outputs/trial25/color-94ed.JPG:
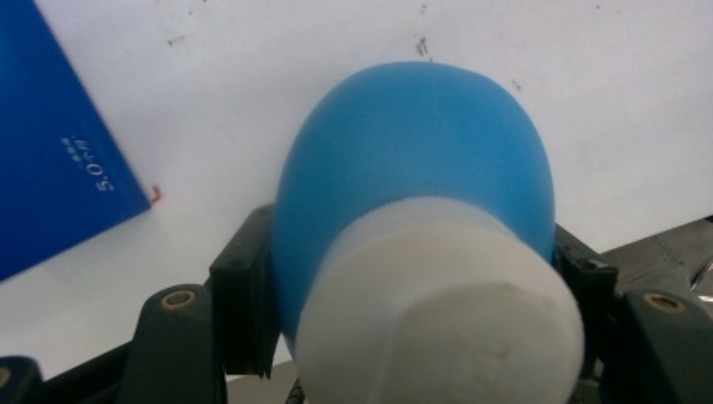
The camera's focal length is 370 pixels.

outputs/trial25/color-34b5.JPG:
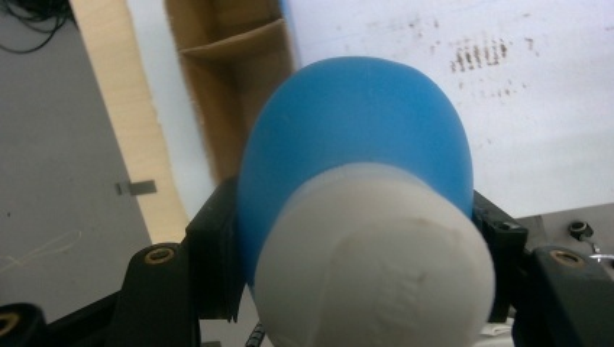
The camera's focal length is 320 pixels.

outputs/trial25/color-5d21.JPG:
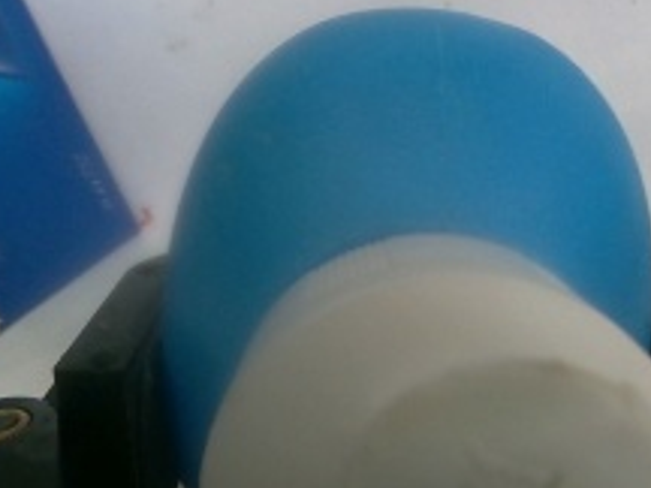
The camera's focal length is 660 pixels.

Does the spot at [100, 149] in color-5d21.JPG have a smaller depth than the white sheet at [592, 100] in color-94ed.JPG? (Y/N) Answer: N
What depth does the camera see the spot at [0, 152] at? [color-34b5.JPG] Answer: 1.214 m
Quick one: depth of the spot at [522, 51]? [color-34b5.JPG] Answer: 0.409 m
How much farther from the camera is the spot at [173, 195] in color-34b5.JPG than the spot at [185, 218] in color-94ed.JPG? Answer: 0.260 m
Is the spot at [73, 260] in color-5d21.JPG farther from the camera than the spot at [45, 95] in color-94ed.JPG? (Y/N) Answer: Y
